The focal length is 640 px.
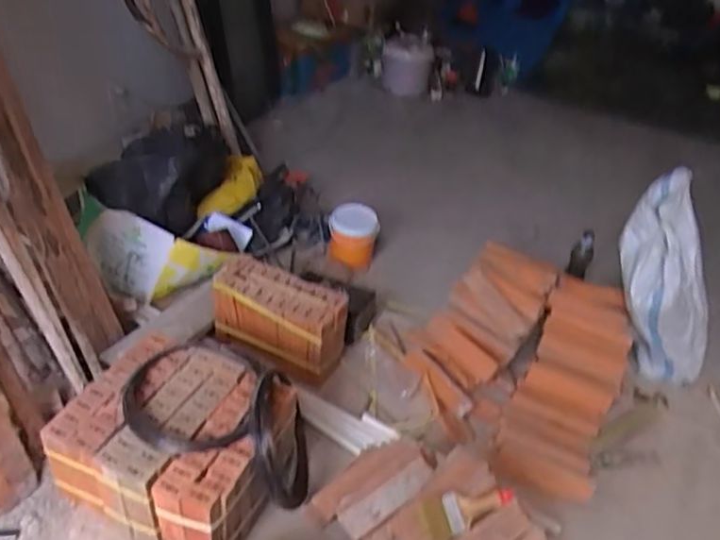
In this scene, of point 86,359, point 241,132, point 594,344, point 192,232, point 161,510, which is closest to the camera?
point 161,510

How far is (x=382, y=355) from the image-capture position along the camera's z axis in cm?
176.2

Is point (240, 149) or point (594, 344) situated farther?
point (240, 149)

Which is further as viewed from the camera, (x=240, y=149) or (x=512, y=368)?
(x=240, y=149)

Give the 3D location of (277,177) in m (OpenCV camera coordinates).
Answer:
(-0.272, -0.306, 2.136)

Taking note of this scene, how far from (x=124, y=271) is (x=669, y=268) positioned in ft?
4.687

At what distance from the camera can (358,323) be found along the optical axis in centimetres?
183.7

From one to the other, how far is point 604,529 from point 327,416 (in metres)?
0.705

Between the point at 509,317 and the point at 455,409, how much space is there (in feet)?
0.938

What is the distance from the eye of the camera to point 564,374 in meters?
1.728

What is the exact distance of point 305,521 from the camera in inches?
53.59

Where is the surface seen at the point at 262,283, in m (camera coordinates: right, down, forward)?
(-0.249, 0.035, 1.655)

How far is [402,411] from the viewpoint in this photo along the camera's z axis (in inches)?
65.91

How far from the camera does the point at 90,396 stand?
1.317 m

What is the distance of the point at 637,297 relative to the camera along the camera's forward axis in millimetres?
1695

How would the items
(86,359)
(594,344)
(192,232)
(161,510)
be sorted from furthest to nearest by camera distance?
(192,232)
(594,344)
(86,359)
(161,510)

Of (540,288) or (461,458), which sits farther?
(540,288)

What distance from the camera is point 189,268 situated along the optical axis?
1.764 metres

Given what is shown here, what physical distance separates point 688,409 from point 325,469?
3.498 feet

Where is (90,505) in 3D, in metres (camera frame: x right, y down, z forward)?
(-0.559, 0.488, 1.343)

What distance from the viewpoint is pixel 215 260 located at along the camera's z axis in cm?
179.1

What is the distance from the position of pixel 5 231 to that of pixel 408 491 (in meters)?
0.962

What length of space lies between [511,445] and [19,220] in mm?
1239
